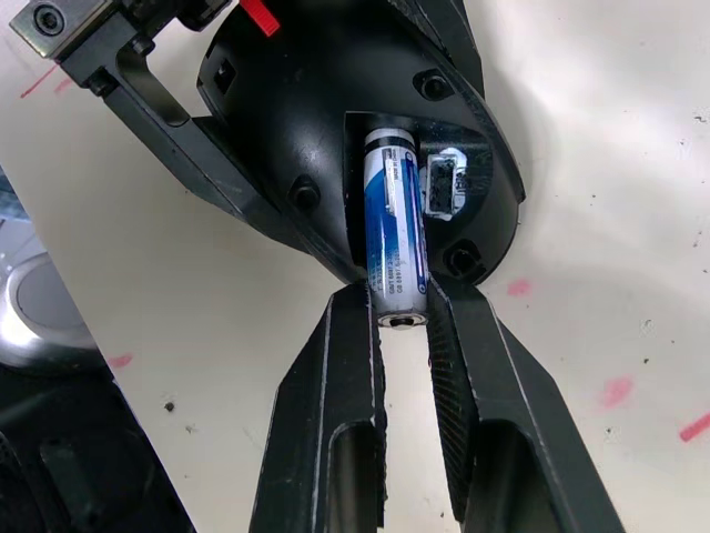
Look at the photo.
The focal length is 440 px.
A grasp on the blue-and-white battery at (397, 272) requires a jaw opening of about 13 mm.
